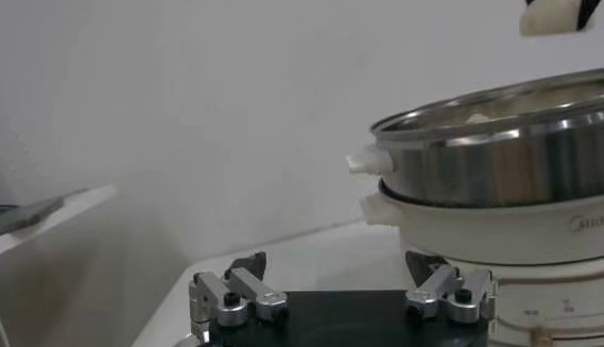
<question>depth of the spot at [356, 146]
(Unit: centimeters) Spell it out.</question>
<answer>Seventy-one centimetres.</answer>
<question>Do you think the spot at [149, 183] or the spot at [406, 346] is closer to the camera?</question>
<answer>The spot at [406, 346].</answer>
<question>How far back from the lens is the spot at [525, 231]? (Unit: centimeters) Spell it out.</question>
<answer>Twenty-seven centimetres.</answer>
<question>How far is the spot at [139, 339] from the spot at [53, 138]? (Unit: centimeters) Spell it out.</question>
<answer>Forty-three centimetres.</answer>
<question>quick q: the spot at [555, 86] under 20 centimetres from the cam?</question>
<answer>No.</answer>
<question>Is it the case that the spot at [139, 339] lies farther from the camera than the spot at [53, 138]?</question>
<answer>No.</answer>
